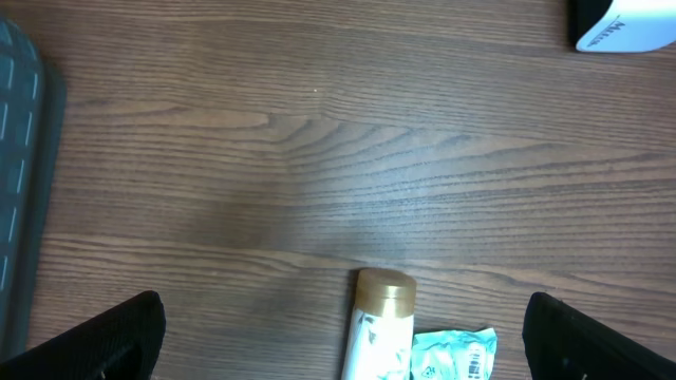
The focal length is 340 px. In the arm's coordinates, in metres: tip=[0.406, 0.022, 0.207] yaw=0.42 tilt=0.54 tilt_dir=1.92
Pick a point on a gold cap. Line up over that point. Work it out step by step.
Gold cap: at (386, 288)
Going straight down, the gripper lands at: (327, 248)
Error right in the picture ≈ 0.044 m
Error up in the picture ≈ -0.026 m
Picture right, in the arm's axes = (cos(yaw), sin(yaw)) = (cos(0.42), sin(0.42)) = (0.913, 0.408)
Picture up, in the arm's axes = (-sin(yaw), cos(yaw)) = (-0.408, 0.913)
Move = error right * picture right + error up * picture up = 0.044 * (0.913, 0.408) + (-0.026) * (-0.408, 0.913) = (0.051, -0.006) m
Target = tip + move = (0.406, 0.022) + (0.051, -0.006) = (0.457, 0.016) m
Distance to move = sqrt(0.051^2 + (-0.006)^2) = 0.051 m
Lined up before the move (within 0.02 m)? 0.051 >= 0.02, so no
